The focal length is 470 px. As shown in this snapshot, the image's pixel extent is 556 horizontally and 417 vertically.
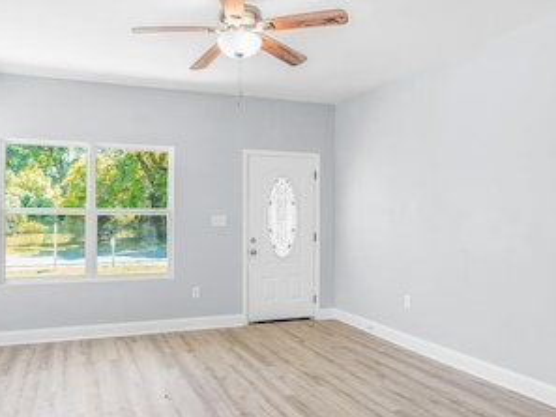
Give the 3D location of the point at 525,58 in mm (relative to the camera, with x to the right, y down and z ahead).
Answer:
(1782, -1104, 3761)

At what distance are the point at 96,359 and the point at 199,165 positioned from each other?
236cm

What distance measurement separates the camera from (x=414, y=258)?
479cm

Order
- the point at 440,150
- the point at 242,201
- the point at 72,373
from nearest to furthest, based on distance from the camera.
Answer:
the point at 72,373
the point at 440,150
the point at 242,201

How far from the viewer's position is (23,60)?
399cm

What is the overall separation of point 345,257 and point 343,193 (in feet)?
2.55

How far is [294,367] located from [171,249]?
1949 mm

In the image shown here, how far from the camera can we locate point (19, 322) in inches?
170

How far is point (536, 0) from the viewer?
3.30m

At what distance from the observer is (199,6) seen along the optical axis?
308 cm

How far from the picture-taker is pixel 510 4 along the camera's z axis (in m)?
3.34

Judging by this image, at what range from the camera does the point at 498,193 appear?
3965 millimetres

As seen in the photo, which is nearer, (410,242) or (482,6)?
(482,6)

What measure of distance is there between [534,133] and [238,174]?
2928 millimetres

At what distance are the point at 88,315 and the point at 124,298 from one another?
40 cm

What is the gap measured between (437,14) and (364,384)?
275 centimetres

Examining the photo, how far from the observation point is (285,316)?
224 inches

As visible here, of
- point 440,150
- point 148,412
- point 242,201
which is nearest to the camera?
point 148,412

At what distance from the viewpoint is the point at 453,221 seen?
14.3 feet

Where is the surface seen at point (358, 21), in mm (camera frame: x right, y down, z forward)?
(542, -1345, 3496)

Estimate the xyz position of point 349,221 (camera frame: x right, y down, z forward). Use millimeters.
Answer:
(795, 166, 5758)

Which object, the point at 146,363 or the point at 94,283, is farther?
the point at 94,283
